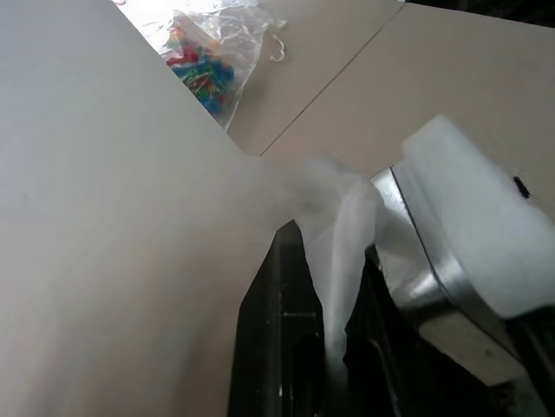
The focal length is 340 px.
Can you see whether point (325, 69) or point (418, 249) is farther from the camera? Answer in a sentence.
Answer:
Point (325, 69) is further away.
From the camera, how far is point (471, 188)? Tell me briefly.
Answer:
Close to 5.9cm.
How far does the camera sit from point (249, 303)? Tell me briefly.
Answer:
Depth: 6.3cm.
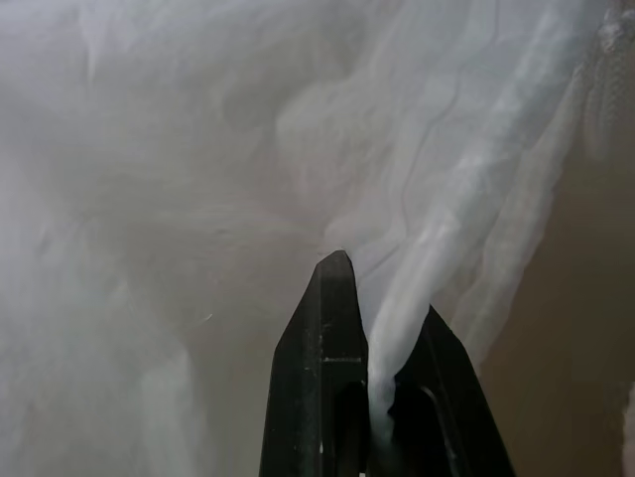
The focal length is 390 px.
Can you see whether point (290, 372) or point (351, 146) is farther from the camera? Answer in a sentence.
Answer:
Point (351, 146) is further away.
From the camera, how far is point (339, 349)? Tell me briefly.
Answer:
Close to 6.2cm.
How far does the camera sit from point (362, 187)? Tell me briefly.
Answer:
Depth: 10.9cm.
